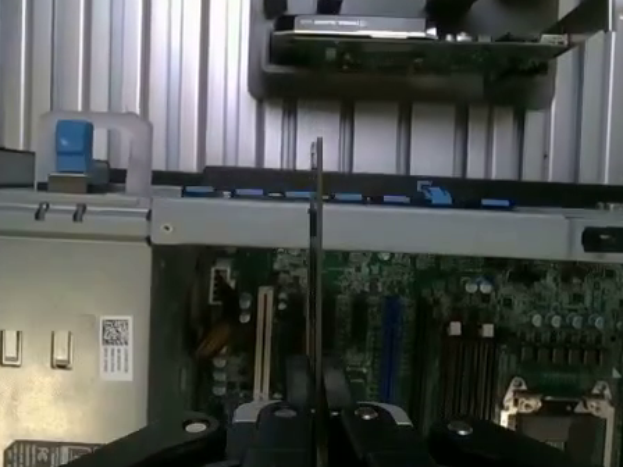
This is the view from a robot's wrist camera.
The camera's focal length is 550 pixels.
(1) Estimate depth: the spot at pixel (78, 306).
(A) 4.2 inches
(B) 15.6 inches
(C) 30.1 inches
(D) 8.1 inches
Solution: D
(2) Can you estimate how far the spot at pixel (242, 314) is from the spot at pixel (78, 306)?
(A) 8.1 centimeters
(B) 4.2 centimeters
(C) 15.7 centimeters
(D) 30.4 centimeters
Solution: C
